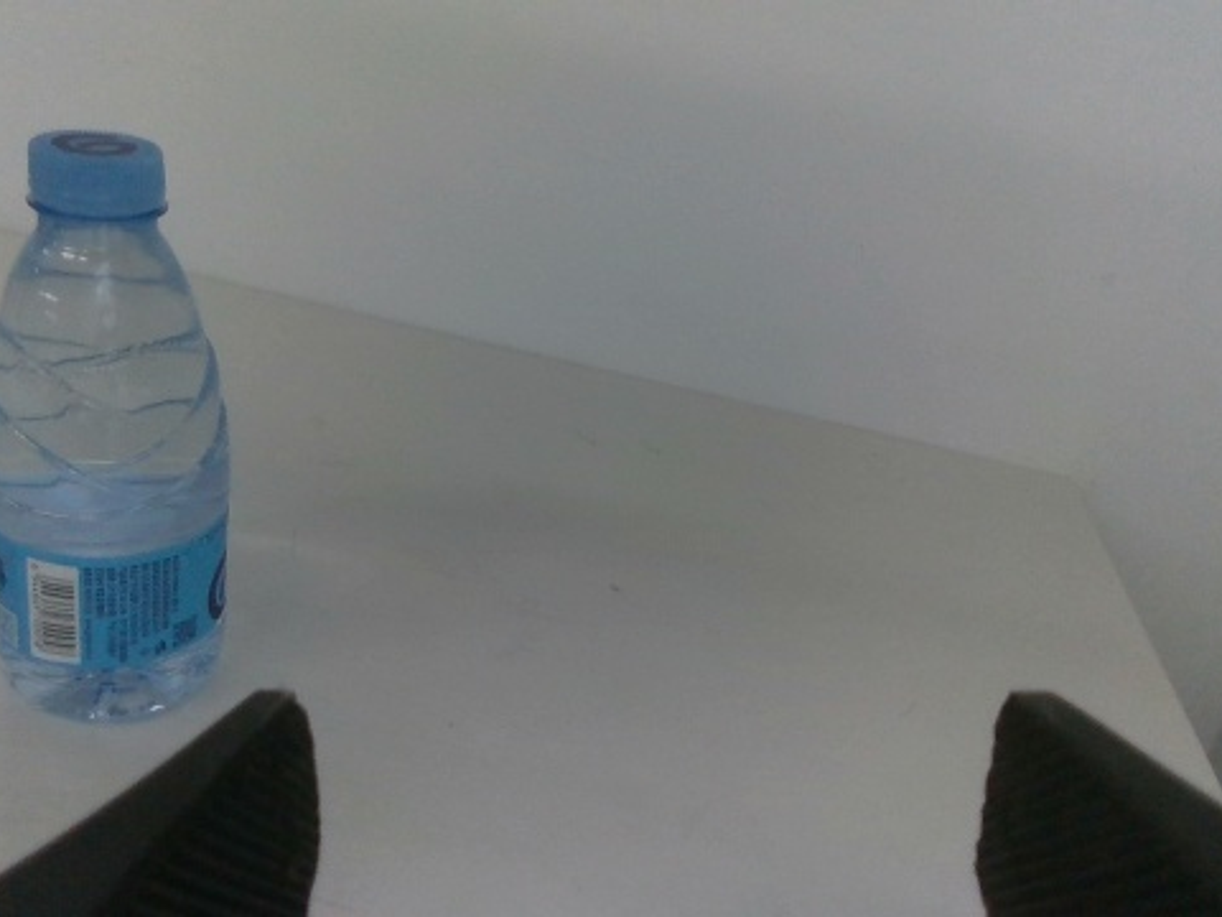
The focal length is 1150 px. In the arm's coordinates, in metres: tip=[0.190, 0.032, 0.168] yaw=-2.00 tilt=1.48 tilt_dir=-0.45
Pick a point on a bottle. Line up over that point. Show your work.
Bottle: pixel (103, 447)
Where the gripper would land: below the image
Gap right in the image ≈ -0.126 m
Gap up in the image ≈ 0.184 m
Image right, in the arm's axes = (cos(yaw), sin(yaw)) = (cos(-2.00), sin(-2.00)) = (-0.416, -0.909)
Image up, in the arm's axes = (-sin(yaw), cos(yaw)) = (0.909, -0.416)
Move = gap right * image right + gap up * image up = -0.126 * (-0.416, -0.909) + 0.184 * (0.909, -0.416) = (0.220, 0.038) m
Target = tip + move = (0.190, 0.032) + (0.220, 0.038) = (0.410, 0.070) m
Distance to move = sqrt(0.220^2 + 0.038^2) = 0.223 m
Lined up to begin with (within 0.02 m)? 0.223 >= 0.02, so no
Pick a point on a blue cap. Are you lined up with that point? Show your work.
Blue cap: pixel (92, 166)
Where the gripper would land: below the image
Gap right in the image ≈ -0.133 m
Gap up in the image ≈ 0.192 m
Image right, in the arm's axes = (cos(yaw), sin(yaw)) = (cos(-2.00), sin(-2.00)) = (-0.416, -0.909)
Image up, in the arm's axes = (-sin(yaw), cos(yaw)) = (0.909, -0.416)
Move = gap right * image right + gap up * image up = -0.133 * (-0.416, -0.909) + 0.192 * (0.909, -0.416) = (0.230, 0.041) m
Target = tip + move = (0.190, 0.032) + (0.230, 0.041) = (0.420, 0.073) m
Distance to move = sqrt(0.230^2 + 0.041^2) = 0.234 m
Lined up (within 0.02 m)? 0.234 >= 0.02, so no
